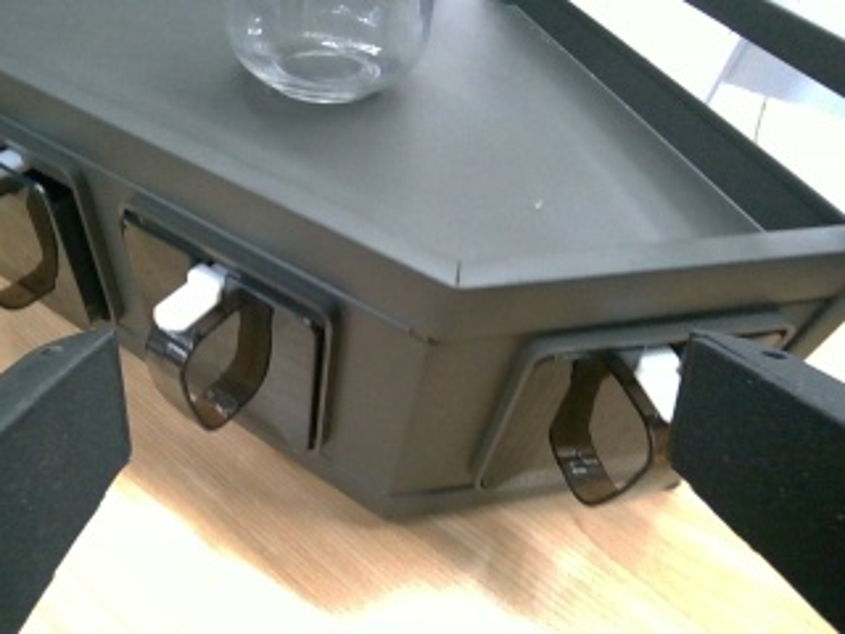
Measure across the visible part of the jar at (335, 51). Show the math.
Real size ≈ 7.0 cm
Edges: (236, 51), (421, 51)
Size in pixels = 421 − 236 = 185 px
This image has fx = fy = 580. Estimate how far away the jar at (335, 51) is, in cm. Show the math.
Distance from the camera = focal length × real size ÷ size in pixels = 580 × 7.0 ÷ 185 = 21.9 cm
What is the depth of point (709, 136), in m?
0.21
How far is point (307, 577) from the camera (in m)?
0.22
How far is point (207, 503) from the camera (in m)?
0.24
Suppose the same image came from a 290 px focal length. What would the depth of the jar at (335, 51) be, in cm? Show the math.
Distance from the camera = focal length × real size ÷ size in pixels = 290 × 7.0 ÷ 185 = 11.0 cm
